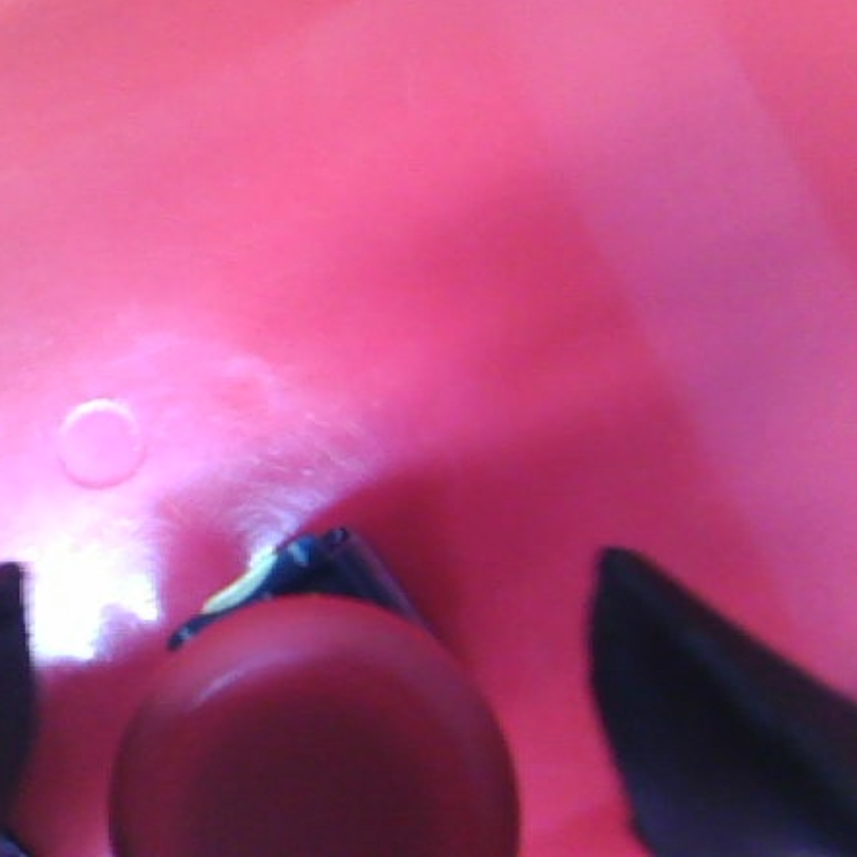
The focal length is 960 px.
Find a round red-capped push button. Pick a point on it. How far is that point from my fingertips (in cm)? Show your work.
Where the fingertips would meet: at (332, 631), depth ≈ 11.7 cm
Round red-capped push button: at (311, 729), depth ≈ 8.2 cm
Ahead = object depth - fingertip depth = 8.2 - 11.7 = -3.5 cm
Right of the fingertips ≈ -0.3 cm
Down from the fingertips ≈ -0.1 cm
Straight-line distance = √(ahead² + right² + down²) = √((-3.5)² + (-0.3)² + (-0.1)²) = 3.5 cm
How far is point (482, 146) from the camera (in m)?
0.169
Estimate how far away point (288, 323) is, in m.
0.168
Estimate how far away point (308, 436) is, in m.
0.166
